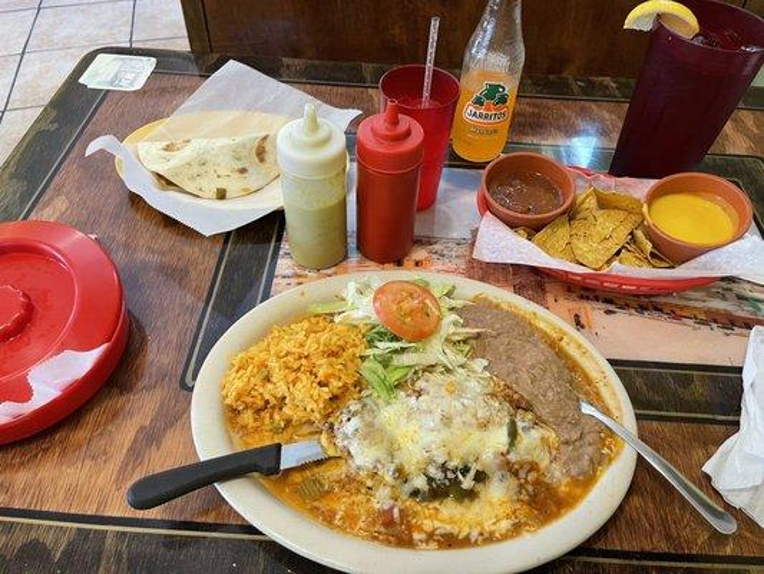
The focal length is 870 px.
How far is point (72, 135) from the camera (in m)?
0.871
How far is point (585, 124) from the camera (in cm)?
91.5
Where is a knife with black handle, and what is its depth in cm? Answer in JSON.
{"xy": [221, 471], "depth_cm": 58.5}
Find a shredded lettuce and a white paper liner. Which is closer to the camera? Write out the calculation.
Shredded lettuce: at (402, 352), depth ≈ 66.0 cm
White paper liner: at (225, 118), depth ≈ 88.5 cm
Depths: 66.0 < 88.5
Closer to the camera: shredded lettuce
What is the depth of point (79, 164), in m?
0.839
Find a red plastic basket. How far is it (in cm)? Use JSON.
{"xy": [614, 279], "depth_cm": 71.7}
